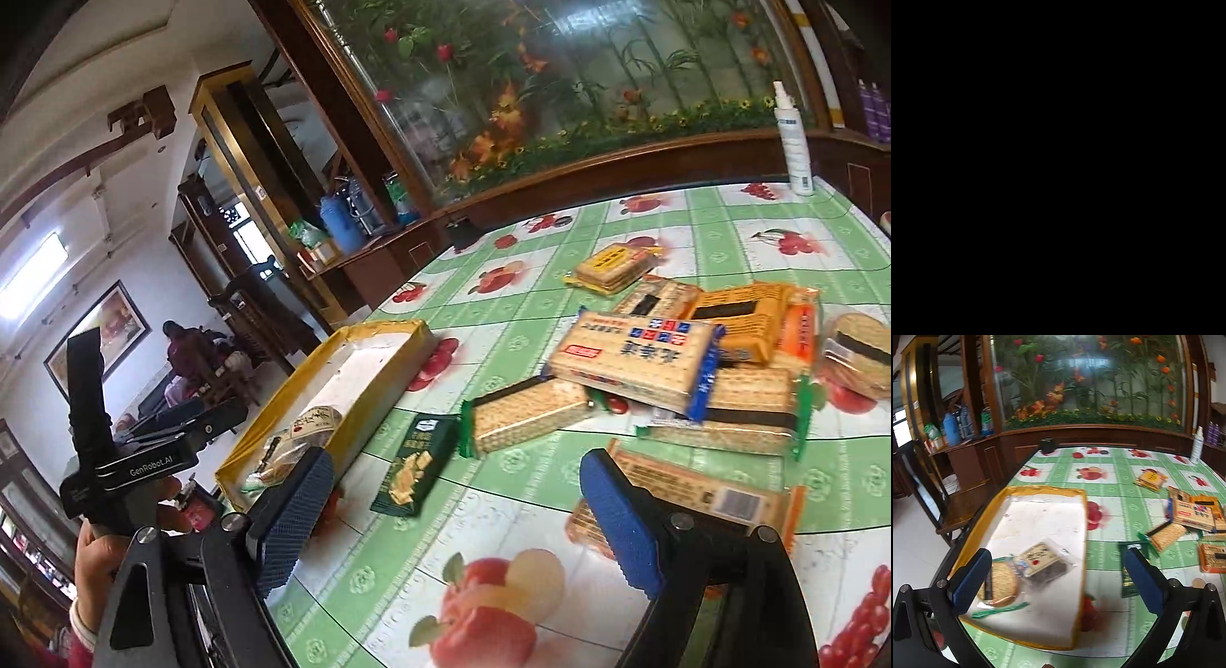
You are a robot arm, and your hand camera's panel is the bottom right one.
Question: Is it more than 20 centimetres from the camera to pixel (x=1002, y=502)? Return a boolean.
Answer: true

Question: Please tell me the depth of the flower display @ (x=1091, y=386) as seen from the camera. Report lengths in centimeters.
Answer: 101.8 centimetres

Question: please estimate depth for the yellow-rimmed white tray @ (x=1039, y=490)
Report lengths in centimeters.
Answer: 35.0 centimetres

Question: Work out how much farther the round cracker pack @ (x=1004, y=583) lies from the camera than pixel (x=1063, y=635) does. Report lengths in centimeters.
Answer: 4.8 centimetres

